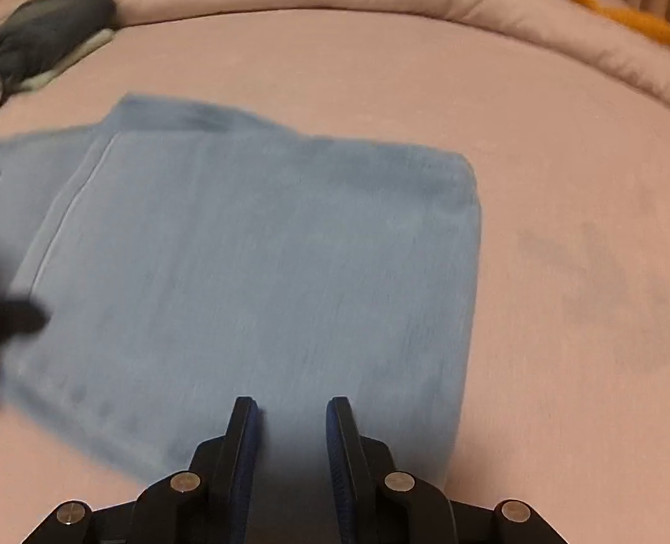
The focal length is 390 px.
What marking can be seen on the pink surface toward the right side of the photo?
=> There is a faint greyish patch on the pink surface.
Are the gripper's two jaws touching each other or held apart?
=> The two jaws are held apart.
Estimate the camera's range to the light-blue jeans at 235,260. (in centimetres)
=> about 16.3cm
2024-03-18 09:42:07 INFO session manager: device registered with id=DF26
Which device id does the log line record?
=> The log line records the device id DF26.
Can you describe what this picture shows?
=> A black two-jawed gripper is over a piece of light-blue fabric lying on a pink padded surface, with a dark item in the upper left corner and something orange in the upper right.
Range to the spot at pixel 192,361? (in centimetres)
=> about 13.5cm
